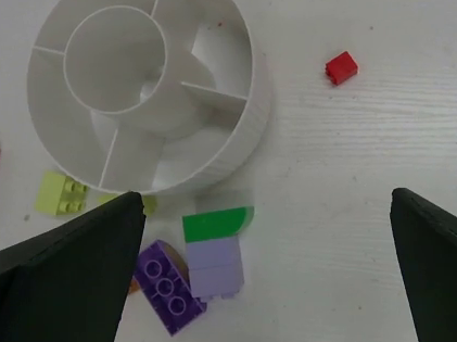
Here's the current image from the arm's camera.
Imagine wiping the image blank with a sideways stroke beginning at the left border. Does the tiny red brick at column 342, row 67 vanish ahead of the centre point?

no

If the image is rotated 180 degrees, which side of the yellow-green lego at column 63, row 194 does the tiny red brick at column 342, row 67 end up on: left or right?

left

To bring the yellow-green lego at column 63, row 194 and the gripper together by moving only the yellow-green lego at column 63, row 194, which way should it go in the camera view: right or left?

right

